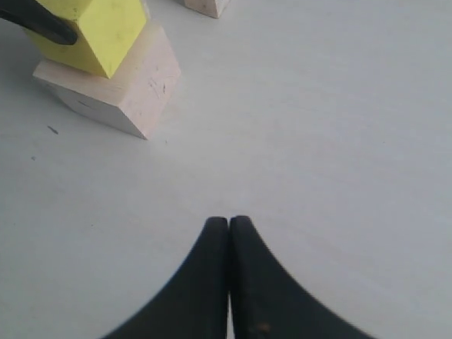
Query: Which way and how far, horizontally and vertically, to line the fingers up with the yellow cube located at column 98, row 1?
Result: 0.080 m left, 0.072 m up
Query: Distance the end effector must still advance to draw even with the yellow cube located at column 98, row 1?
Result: 0.160 m
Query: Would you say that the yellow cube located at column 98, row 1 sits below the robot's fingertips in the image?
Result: no
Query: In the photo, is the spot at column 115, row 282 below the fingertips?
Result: yes
